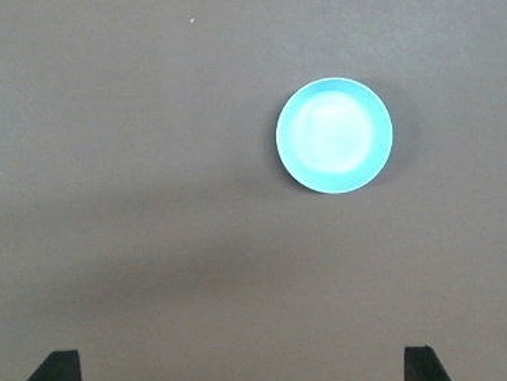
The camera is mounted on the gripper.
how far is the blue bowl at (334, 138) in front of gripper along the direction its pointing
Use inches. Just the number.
17.1
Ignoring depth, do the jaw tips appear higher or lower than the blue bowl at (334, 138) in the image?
lower
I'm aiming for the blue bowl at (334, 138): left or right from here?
right
